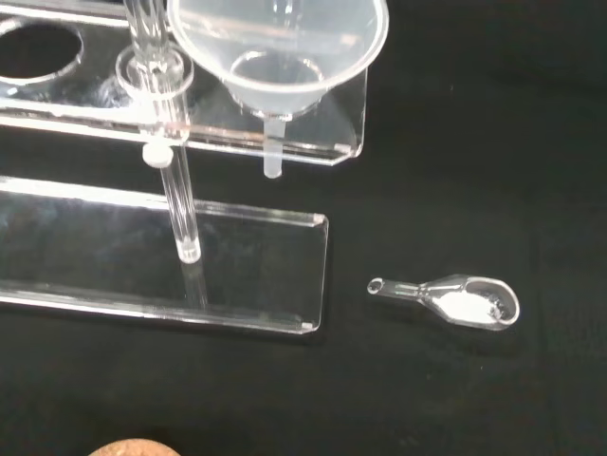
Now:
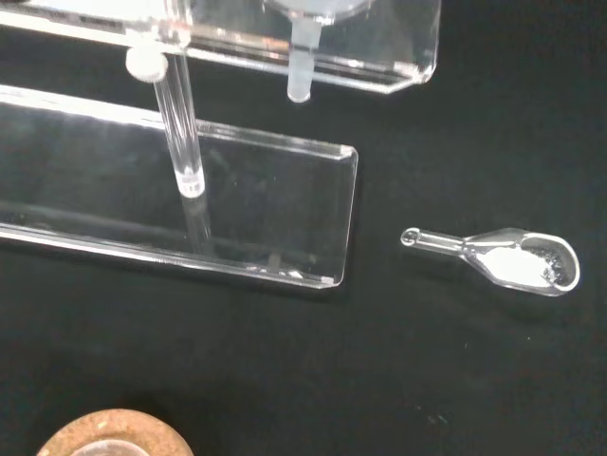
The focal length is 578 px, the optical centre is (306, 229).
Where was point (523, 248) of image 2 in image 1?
[469, 291]
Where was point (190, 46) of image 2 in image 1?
[189, 139]
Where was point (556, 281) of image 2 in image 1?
[501, 317]
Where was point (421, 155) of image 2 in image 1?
[381, 219]
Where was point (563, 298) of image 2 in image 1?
[508, 331]
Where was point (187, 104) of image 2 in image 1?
[186, 185]
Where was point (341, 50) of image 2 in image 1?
[299, 138]
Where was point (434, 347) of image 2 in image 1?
[401, 378]
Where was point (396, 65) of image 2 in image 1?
[336, 145]
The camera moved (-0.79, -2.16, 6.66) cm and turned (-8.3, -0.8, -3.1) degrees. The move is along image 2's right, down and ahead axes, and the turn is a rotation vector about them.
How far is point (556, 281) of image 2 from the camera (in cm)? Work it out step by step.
Match in image 1: (501, 317)
Lens distortion: small
Corrected for the turn = (501, 317) rotated by (8.3, 0.8, 3.1) degrees = (505, 243)
Shift in x = 505 − 556 = -51 px
Pixels from centre = 505 − 306 = 199 px
Depth = (focal length × move right − pixels from centre × move ahead) / shift = (578 × (-0.79) − 199 × 6.66) / (-51) = (-456.62 − 1325.34) / (-51) = -1781.96 / (-51) = 34.9 cm
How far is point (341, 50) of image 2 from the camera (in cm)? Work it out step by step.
Match in image 1: (299, 138)
Lens distortion: small
Corrected for the turn = (299, 138) rotated by (8.3, 0.8, 3.1) degrees = (314, 50)
Shift in x = 314 − 341 = -27 px
Pixels from centre = 314 − 306 = 8 px
Depth = (focal length × move right − pixels from centre × move ahead) / shift = (578 × (-0.79) − 8 × 6.66) / (-27) = (-456.62 − 53.28) / (-27) = -509.9 / (-27) = 18.9 cm
